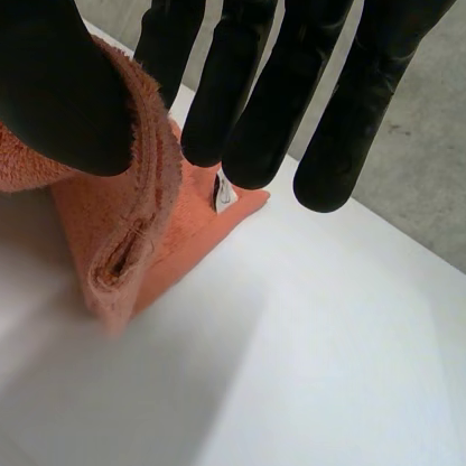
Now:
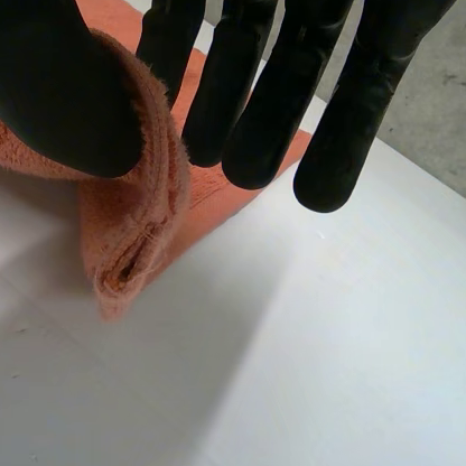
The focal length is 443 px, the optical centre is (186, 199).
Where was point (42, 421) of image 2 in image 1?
out of view
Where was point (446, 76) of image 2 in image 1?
[391, 126]
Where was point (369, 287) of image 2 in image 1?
[309, 347]
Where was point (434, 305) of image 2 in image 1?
[374, 359]
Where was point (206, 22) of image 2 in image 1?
hidden
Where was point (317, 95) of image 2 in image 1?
hidden
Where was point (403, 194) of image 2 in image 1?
[352, 242]
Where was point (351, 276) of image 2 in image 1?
[292, 337]
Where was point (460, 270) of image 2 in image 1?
[404, 319]
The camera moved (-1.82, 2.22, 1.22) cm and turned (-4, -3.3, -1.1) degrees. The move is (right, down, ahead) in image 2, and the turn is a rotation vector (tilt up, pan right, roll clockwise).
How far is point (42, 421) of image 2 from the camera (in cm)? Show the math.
Match in image 1: out of view, so can't triangulate
Depth by eye ≈ 12.2 cm
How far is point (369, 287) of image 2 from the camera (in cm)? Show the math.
Match in image 1: (309, 347)
Lens distortion: small
With the camera's turn undone = (309, 347) rotated by (4, 3.3, 1.1) degrees = (331, 318)
Parallax in x = 331 - 369 = -38 px
Pixels from centre = 331 - 186 = 145 px
Depth = (focal length × move right - pixels from centre × move ahead) / parallax = (443 × (-1.82) - 145 × 1.22) / (-38) = (-806.26 - 176.9) / (-38) = -983.16 / (-38) = 25.9 cm
